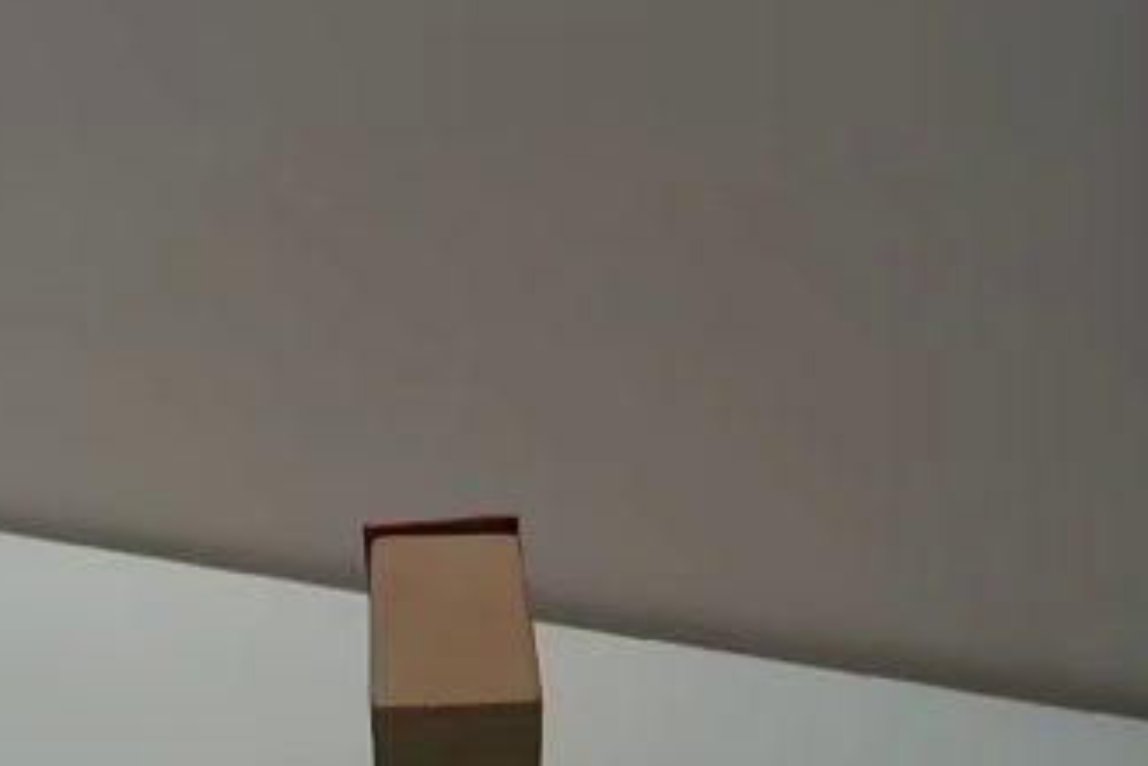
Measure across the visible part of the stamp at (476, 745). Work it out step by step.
Actual span ≈ 1.8 cm
Edge pixels: (376, 749), (541, 743)
Span in pixels = √((541 − 376)² + (749 − 743)²) = 165 px
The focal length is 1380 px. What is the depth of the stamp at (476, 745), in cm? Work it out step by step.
Depth = focal length × actual span ÷ span in pixels = 1380 × 1.8 ÷ 165 = 15.1 cm
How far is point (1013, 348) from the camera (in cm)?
36.5
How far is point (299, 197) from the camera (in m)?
0.412
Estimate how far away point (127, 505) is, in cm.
50.1
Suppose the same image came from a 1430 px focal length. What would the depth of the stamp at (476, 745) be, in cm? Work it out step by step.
Depth = focal length × actual span ÷ span in pixels = 1430 × 1.8 ÷ 165 = 15.6 cm
